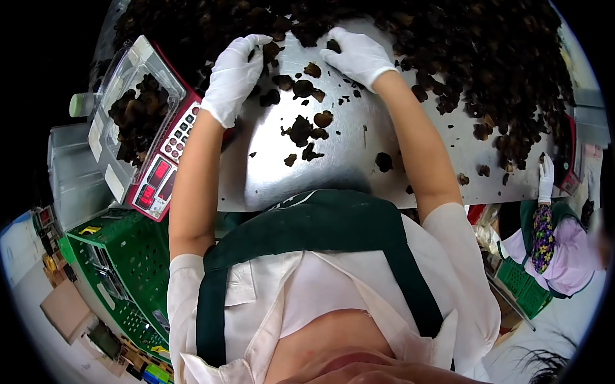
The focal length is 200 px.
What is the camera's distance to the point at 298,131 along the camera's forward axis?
354mm

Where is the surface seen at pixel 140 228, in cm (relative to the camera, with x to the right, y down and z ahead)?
(-41.7, 9.1, 37.1)

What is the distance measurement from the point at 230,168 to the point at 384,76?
324 mm

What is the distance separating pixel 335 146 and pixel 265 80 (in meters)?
0.182

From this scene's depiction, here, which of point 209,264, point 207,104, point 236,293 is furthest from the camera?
point 207,104

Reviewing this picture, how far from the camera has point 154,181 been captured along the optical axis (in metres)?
0.323

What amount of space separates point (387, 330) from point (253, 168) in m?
0.341

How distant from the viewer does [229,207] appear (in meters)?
0.410

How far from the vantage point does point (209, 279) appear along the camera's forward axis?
0.615ft

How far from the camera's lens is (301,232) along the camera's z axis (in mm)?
221

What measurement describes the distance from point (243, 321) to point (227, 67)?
0.300 m

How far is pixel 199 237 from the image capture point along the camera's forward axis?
277 millimetres

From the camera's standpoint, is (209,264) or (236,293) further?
(209,264)

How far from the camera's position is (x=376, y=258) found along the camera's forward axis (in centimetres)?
19.8

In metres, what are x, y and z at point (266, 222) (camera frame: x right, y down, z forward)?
(-0.051, 0.039, 0.247)

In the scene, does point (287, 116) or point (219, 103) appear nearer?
point (219, 103)

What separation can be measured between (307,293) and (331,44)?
347mm

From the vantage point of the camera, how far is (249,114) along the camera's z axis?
35.0 cm

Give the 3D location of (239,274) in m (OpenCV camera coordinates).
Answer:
(-0.074, 0.089, 0.197)

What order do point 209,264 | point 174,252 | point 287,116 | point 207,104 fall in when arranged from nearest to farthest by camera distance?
1. point 209,264
2. point 207,104
3. point 174,252
4. point 287,116

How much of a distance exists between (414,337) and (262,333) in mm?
126

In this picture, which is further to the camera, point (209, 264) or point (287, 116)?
point (287, 116)

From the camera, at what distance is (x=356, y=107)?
0.338 metres
